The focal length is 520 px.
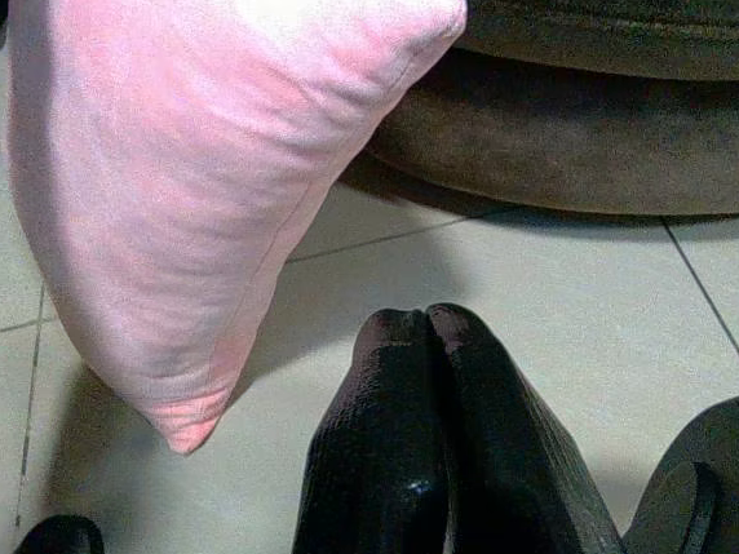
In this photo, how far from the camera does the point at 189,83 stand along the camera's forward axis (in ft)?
0.657

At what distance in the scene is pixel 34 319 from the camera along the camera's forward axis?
0.503 meters

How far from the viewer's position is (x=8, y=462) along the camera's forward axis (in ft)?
1.474

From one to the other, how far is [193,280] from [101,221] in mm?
54

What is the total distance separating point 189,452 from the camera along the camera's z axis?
43.9cm

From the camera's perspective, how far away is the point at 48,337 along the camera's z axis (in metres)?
0.494

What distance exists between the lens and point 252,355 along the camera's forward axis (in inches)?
18.68

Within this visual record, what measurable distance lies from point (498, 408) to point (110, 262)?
27.3 centimetres

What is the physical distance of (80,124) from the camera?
237mm

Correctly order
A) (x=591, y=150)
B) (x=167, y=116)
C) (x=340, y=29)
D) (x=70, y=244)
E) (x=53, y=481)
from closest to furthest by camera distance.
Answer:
(x=340, y=29)
(x=167, y=116)
(x=70, y=244)
(x=591, y=150)
(x=53, y=481)

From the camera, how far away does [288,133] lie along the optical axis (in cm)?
20.3

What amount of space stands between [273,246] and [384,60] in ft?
0.359

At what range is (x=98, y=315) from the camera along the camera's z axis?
0.320 meters

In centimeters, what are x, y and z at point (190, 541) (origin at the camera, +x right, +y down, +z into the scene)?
(-14.2, 21.1, 41.3)

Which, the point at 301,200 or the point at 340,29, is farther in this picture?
the point at 301,200

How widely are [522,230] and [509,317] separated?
0.090 meters

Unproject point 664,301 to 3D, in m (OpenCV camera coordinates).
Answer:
(0.274, 0.023, 0.476)

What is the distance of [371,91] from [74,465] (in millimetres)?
421

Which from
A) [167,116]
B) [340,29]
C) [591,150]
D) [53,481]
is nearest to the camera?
[340,29]

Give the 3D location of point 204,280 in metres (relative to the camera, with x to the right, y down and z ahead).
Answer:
(-0.087, 0.002, 0.276)

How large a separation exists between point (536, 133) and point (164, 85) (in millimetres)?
235

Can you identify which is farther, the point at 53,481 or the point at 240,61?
the point at 53,481
